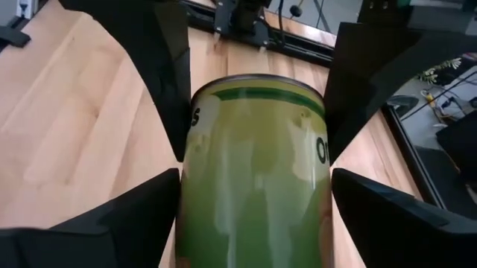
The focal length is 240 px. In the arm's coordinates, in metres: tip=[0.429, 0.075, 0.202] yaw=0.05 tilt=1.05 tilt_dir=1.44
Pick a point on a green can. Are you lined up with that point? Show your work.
Green can: at (256, 220)
Spot straight below the gripper: (260, 176)
Gap right in the picture ≈ -0.010 m
Gap up in the picture ≈ -0.027 m
Picture right, in the arm's axes = (cos(yaw), sin(yaw)) = (cos(0.05), sin(0.05)) = (0.999, 0.050)
Picture up, in the arm's axes = (-sin(yaw), cos(yaw)) = (-0.050, 0.999)
Move = gap right × picture right + gap up × picture up = -0.010 × (0.999, 0.050) + (-0.027) × (-0.050, 0.999) = (-0.009, -0.027) m
Goal = tip + move = (0.429, 0.075) + (-0.009, -0.027) = (0.420, 0.048) m
Distance to move = √((-0.009)² + (-0.027)²) = 0.028 m
Lined up (within 0.02 m)? 0.028 ≥ 0.02, so no
